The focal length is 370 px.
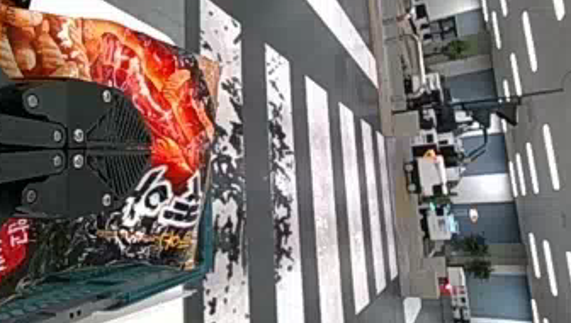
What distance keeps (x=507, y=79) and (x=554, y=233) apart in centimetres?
471.0

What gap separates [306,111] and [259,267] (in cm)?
149.3

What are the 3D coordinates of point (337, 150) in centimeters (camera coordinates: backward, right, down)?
(-386.9, 53.1, -11.8)

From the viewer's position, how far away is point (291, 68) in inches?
117.93

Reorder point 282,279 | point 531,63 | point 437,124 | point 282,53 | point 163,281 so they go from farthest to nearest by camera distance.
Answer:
point 437,124, point 531,63, point 282,53, point 282,279, point 163,281

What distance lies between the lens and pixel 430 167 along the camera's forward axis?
6.775 metres

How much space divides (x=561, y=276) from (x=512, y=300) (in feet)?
17.215

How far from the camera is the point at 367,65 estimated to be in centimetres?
580.6

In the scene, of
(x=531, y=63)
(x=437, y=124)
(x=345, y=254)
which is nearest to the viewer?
(x=345, y=254)

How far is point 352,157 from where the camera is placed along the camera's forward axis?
4372 mm

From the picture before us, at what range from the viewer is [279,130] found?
2.672 meters

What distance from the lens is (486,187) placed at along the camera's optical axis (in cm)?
1304.6

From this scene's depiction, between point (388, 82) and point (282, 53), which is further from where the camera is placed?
point (388, 82)

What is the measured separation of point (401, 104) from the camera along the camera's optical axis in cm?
668.9

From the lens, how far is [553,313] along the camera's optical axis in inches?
362.58

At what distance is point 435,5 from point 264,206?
14713mm

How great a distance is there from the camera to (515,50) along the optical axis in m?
8.869

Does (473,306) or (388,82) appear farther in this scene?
(473,306)

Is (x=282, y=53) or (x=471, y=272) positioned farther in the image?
(x=471, y=272)

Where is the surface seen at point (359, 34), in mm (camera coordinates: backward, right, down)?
(-5467, 1090, -1887)

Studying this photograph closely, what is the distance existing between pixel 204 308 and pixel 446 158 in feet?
28.058

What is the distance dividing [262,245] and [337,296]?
1430 mm

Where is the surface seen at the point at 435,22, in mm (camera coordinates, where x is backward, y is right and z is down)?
(-14251, 5771, -5353)
